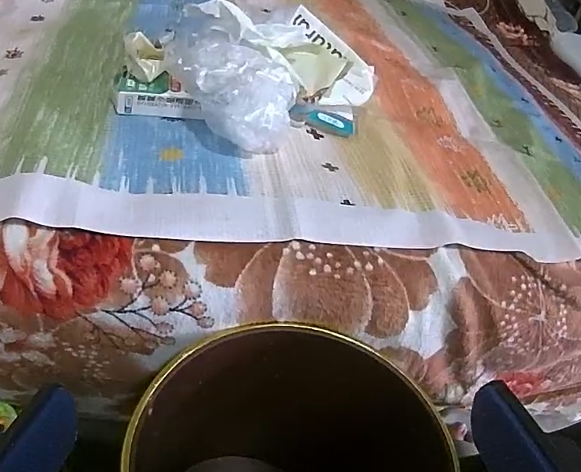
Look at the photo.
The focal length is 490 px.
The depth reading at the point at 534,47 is 112.9 cm.
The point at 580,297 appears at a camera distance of 45.2 cm.
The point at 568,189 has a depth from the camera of 58.7 cm.
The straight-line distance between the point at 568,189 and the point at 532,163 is 6.3 cm.
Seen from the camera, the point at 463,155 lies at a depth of 56.0 cm.
